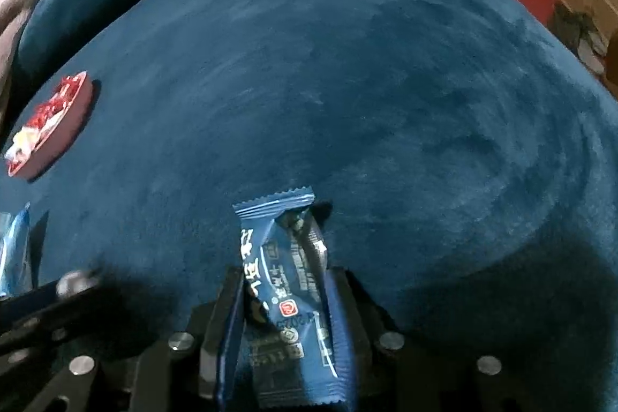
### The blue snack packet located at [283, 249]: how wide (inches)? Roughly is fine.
1

